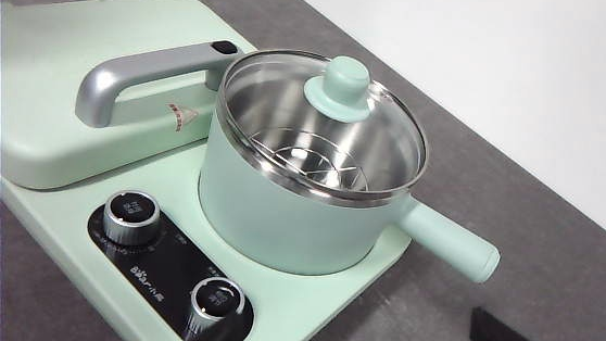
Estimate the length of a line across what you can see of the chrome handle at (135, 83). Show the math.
Real span: about 13.0 cm
Opposite edges: (75, 104), (239, 48)
Span in the image = sqrt((239 - 75)^2 + (104 - 48)^2) = 173 px
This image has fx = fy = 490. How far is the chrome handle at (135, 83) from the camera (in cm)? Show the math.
Depth = focal length * real span / span in the image = 490 * 13.0 / 173 = 36.8 cm
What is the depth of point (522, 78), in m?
0.689
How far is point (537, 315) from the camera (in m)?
0.519
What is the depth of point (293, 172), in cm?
29.9
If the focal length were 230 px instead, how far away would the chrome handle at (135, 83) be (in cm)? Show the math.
Depth = focal length * real span / span in the image = 230 * 13.0 / 173 = 17.3 cm
